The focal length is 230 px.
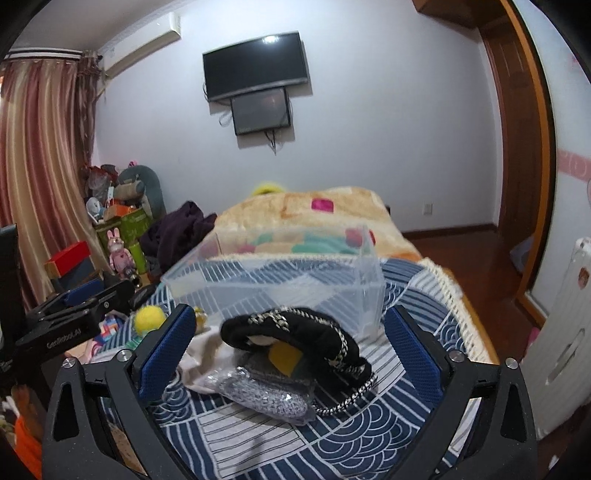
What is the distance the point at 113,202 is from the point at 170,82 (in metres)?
1.068

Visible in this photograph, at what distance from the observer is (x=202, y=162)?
158.8 cm

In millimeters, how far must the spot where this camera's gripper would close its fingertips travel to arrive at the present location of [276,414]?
92

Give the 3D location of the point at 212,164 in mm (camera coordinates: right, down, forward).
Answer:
(-584, -619, 1594)

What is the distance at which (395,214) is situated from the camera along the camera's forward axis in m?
1.662

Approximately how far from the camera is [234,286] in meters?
0.225

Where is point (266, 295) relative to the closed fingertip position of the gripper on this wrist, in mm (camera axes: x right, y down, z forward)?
(-24, 13, 94)

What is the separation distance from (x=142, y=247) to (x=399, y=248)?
1.055 meters

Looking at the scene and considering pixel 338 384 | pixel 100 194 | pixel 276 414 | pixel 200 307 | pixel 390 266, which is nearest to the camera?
pixel 276 414

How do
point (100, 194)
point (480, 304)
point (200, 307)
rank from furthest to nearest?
point (100, 194) → point (480, 304) → point (200, 307)

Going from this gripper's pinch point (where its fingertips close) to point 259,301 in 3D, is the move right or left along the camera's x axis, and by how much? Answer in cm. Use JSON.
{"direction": "left", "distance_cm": 3.1}

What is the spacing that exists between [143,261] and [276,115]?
3.996ft

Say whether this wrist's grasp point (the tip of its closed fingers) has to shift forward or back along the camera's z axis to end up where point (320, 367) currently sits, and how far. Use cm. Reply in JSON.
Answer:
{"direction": "forward", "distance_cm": 2.3}

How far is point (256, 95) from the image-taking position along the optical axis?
4.267 ft

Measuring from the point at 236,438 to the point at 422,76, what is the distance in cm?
206.9

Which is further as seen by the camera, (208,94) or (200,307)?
(208,94)

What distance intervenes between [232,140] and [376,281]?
1617mm

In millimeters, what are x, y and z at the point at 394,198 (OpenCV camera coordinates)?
(816, -369, 1608)

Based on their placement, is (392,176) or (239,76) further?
(392,176)

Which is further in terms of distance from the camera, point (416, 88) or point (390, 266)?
point (416, 88)

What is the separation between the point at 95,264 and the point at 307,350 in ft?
6.428

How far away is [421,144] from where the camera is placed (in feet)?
4.606

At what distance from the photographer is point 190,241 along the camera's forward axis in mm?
826

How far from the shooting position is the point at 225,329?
0.530 ft

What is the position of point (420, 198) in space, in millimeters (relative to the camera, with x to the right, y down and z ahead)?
(1048, -376, 1587)

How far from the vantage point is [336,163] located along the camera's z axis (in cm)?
154.1

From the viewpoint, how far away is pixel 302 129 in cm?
145.1
